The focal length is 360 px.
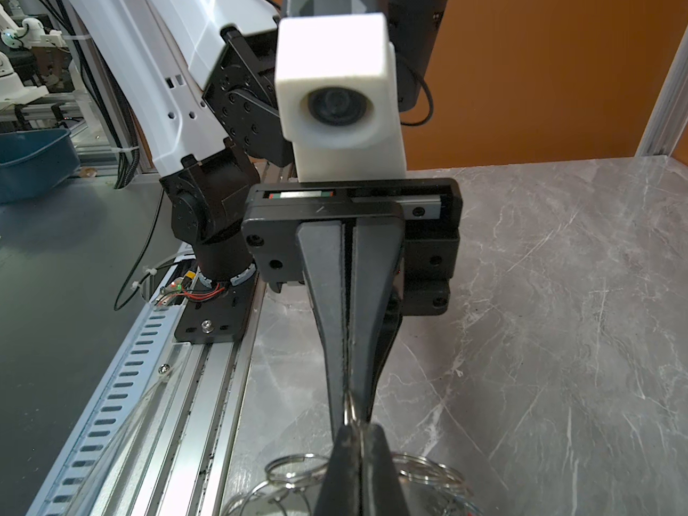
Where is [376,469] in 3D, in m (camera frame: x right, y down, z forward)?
(0.007, 0.041, 0.077)

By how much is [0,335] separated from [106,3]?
1.117 feet

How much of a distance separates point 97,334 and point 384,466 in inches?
16.46

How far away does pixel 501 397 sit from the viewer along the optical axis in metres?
0.311

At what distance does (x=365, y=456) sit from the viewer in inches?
3.22

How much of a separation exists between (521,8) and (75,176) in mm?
841

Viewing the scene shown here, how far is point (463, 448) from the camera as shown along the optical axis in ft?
0.929

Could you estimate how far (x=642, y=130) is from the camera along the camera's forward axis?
67.7 cm

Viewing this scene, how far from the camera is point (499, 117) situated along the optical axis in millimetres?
657

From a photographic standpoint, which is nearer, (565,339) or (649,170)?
(565,339)

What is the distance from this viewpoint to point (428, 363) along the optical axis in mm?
342

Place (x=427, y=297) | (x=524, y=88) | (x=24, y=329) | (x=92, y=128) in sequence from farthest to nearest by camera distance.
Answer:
(x=92, y=128), (x=524, y=88), (x=24, y=329), (x=427, y=297)

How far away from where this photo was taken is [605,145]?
69.4 cm

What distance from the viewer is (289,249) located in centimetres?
16.9

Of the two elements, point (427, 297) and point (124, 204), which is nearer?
point (427, 297)

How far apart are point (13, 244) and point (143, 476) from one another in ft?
1.431

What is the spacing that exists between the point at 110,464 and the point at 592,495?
1.176 feet

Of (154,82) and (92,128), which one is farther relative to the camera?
(92,128)

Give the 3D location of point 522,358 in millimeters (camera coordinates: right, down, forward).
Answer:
(170, 89, 338)

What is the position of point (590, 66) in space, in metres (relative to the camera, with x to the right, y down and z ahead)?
(0.445, -0.323, 0.607)

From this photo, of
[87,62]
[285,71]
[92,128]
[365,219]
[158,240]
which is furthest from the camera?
[92,128]

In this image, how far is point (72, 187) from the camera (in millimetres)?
659

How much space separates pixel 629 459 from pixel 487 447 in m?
0.104
